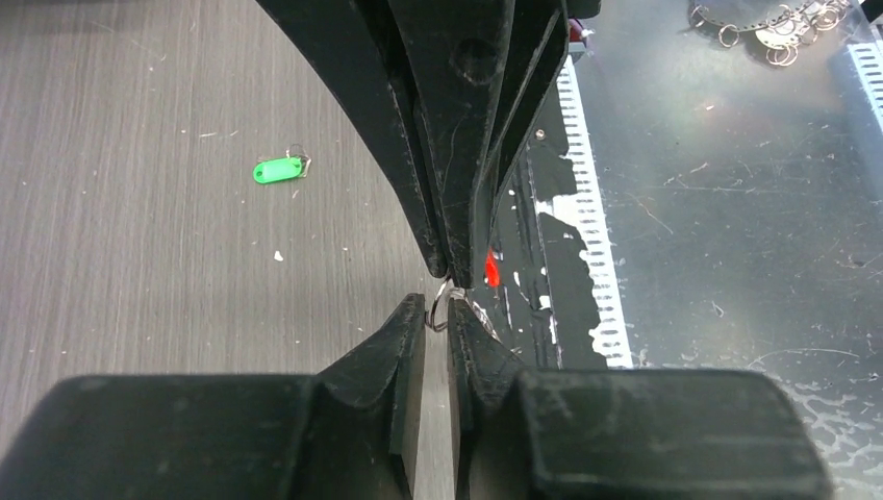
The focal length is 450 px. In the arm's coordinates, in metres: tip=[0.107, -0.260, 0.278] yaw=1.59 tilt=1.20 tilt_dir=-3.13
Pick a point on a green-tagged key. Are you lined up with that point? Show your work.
Green-tagged key: at (283, 169)
Where the gripper would land if lowered vertically: (430, 369)
Gap right in the picture ≈ -0.146 m
Gap up in the picture ≈ 0.192 m
Picture right, in the arm's axes = (cos(yaw), sin(yaw)) = (cos(1.59), sin(1.59)) = (-0.019, 1.000)
Picture up, in the arm's axes = (-sin(yaw), cos(yaw)) = (-1.000, -0.019)
Move = gap right × picture right + gap up × picture up = -0.146 × (-0.019, 1.000) + 0.192 × (-1.000, -0.019) = (-0.189, -0.150) m
Goal = tip + move = (0.107, -0.260) + (-0.189, -0.150) = (-0.082, -0.410) m
Distance to move = √((-0.189)² + (-0.150)²) = 0.241 m
Lined up (within 0.02 m)? 0.241 ≥ 0.02, so no
